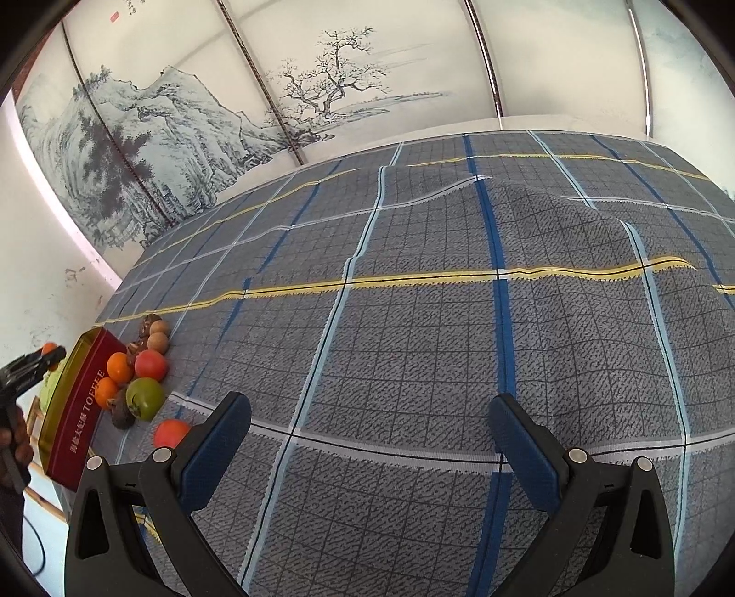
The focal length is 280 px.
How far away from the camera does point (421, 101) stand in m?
0.489

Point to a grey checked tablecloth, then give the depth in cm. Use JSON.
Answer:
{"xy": [414, 322], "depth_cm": 16.4}

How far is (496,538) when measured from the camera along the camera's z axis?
0.076 m

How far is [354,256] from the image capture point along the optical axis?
0.744ft

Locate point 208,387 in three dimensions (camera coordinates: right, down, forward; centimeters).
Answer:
(-12.0, 5.7, 18.4)

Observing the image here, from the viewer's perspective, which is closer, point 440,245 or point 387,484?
point 387,484

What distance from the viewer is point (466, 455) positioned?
4.17 inches

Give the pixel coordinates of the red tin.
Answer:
(78, 413)

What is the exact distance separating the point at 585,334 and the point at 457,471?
9.5 centimetres

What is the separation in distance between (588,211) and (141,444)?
390 mm

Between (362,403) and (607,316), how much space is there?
144mm

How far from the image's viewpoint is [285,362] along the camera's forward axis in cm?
17.7

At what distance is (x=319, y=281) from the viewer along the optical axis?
0.723ft

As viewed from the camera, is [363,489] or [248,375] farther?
[248,375]

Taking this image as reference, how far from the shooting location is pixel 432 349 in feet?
0.486

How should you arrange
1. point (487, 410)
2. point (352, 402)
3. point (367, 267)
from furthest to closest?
1. point (367, 267)
2. point (352, 402)
3. point (487, 410)

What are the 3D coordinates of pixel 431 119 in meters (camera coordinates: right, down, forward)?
(0.142, -0.428, 0.517)

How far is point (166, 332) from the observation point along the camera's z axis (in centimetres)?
25.1

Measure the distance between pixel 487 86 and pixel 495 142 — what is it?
0.980ft
